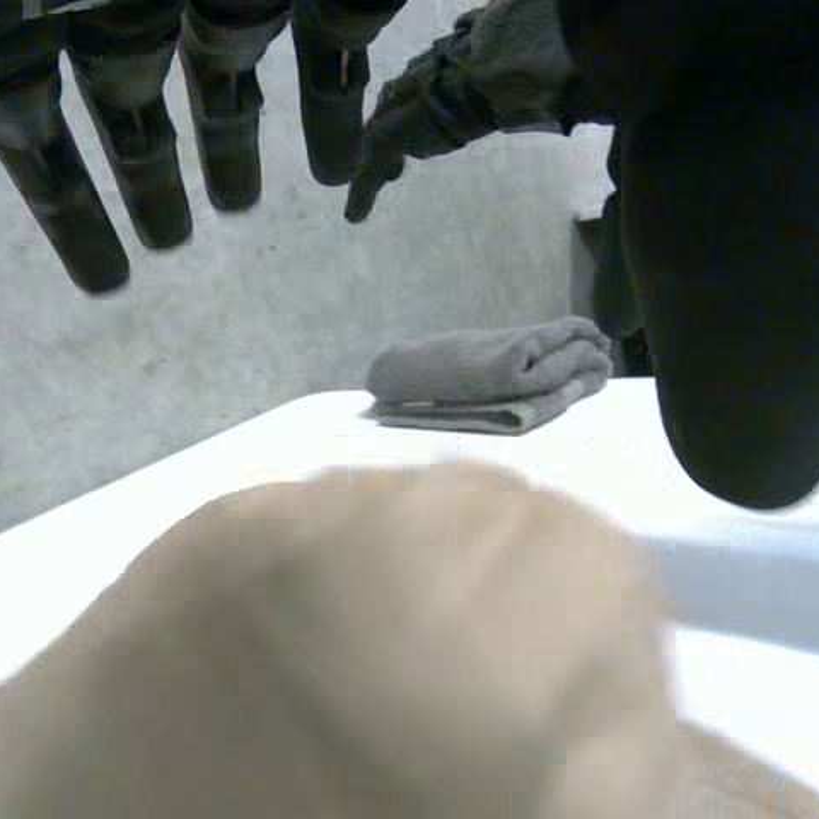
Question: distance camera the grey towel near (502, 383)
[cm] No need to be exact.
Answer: about 58 cm

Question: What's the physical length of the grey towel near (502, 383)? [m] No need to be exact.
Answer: about 0.23 m

